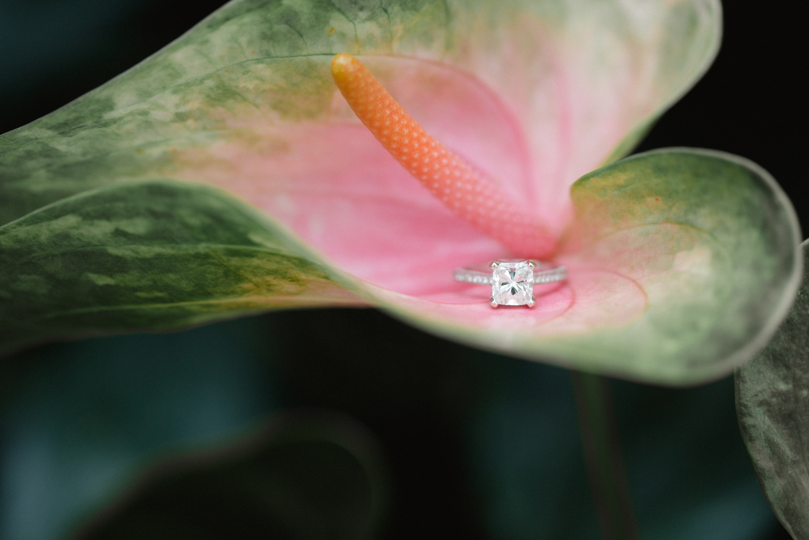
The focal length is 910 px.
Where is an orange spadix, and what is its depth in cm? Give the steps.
Location: (440, 164)
Opposite edges: (332, 69), (547, 257)
Apparent span = √((547 - 332)² + (257 - 69)²) = 286 px
True span ≈ 5.1 cm
Depth = focal length × true span / apparent span = 910 × 5.1 / 286 = 16.2 cm
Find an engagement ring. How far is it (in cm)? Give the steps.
Location: (513, 279)
Opposite edges: (456, 280), (566, 277)
Apparent span = √((566 - 456)² + (280 - 277)²) = 110 px
True span ≈ 1.9 cm
Depth = focal length × true span / apparent span = 910 × 1.9 / 110 = 15.7 cm
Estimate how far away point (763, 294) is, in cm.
11.6
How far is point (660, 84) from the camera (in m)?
0.174
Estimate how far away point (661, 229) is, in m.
0.139
